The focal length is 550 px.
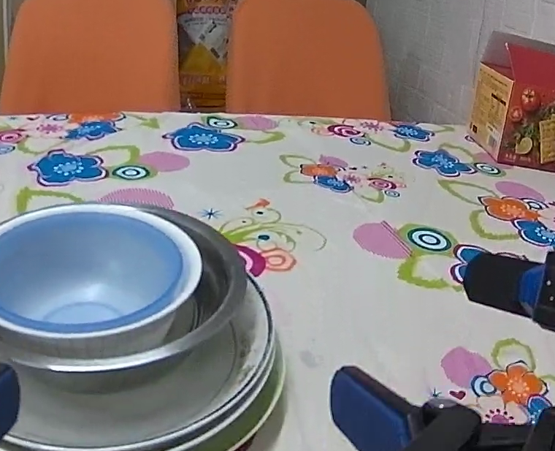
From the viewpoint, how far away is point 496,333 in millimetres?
356

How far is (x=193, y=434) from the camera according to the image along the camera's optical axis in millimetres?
205

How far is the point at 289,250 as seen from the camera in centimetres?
42.2

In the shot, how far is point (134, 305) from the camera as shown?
284mm

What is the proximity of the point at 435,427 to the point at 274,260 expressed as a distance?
31.8 centimetres

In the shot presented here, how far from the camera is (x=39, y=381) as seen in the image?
0.217 meters

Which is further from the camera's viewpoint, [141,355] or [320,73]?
[320,73]

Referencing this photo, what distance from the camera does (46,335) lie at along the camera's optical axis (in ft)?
0.664

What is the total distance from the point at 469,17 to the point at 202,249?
3.454ft

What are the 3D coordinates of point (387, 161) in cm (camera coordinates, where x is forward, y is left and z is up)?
(63.2, -13.1, 7.5)

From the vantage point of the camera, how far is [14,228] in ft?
0.889

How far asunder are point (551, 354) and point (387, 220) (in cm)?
20.0

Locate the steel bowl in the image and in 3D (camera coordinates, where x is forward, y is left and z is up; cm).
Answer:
(209, 295), at (25.6, 3.2, -3.3)

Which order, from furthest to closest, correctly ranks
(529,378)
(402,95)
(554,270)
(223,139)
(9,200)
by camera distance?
(402,95) → (223,139) → (9,200) → (529,378) → (554,270)

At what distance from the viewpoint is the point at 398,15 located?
1423 millimetres

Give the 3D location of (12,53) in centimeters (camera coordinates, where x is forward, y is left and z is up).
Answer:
(99.1, 53.7, 36.4)

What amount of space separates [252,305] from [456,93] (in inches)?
41.46

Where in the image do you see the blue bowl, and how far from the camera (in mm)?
(81, 275), 293 mm

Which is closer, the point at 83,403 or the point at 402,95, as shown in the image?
the point at 83,403

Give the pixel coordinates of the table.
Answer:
(347, 222)
